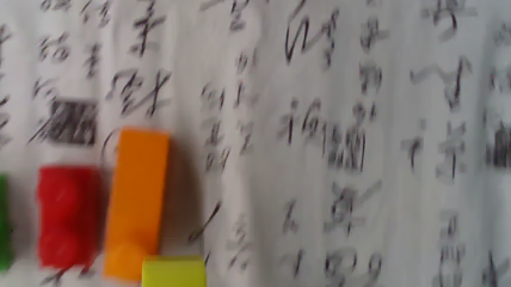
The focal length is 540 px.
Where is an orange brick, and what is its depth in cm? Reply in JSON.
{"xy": [134, 221], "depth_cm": 31.7}
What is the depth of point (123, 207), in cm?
31.8
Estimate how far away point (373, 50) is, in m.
0.36
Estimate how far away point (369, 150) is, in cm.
36.3
